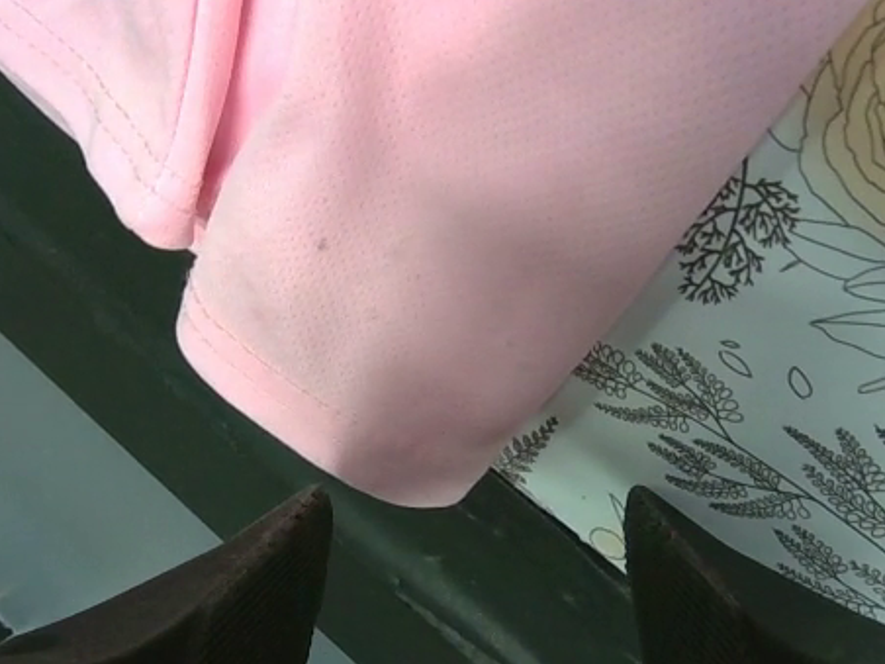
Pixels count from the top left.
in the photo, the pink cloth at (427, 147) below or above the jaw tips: above
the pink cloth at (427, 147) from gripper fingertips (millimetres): 67
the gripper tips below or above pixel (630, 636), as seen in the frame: above
